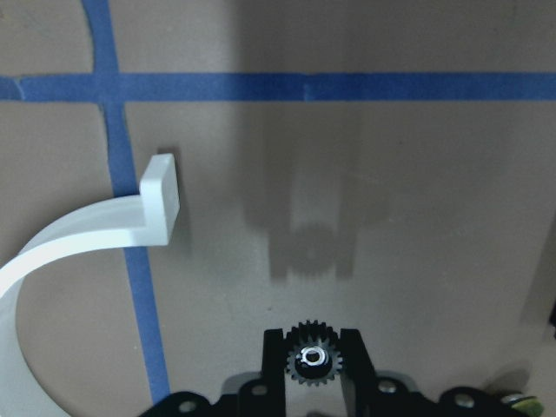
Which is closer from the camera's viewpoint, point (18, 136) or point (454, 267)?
point (18, 136)

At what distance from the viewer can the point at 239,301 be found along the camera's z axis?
0.183m

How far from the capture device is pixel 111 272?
0.577 ft

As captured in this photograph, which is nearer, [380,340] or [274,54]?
[274,54]

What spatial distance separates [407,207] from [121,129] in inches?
4.58

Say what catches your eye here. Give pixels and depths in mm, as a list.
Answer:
- bearing gear (312, 357): 140 mm

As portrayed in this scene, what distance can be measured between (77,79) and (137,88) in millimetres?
21

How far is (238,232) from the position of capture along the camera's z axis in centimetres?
16.9

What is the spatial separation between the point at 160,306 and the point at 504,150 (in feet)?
0.522

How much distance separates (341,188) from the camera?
0.530 ft

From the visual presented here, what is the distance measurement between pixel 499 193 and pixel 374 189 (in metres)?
0.051

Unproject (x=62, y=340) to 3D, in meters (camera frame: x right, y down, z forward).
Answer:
(-0.103, 0.062, 0.191)

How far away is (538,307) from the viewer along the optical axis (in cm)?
18.8

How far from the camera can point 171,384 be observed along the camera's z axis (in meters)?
0.204

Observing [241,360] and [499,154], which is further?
[241,360]

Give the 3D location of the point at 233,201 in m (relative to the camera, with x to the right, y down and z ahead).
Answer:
(-0.019, -0.004, 0.163)

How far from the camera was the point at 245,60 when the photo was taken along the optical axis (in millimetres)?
141

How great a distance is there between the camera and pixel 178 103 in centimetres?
14.6
